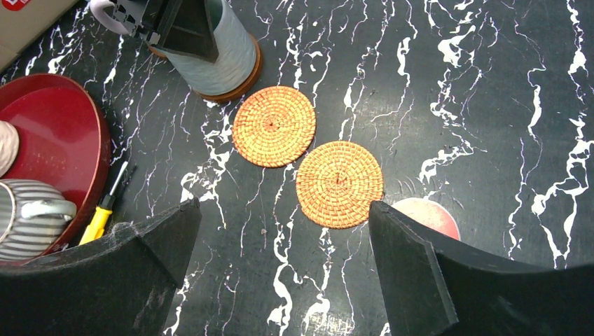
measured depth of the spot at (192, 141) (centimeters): 40
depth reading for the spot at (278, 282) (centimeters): 33
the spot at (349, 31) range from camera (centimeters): 39
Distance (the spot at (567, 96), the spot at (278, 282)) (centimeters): 36
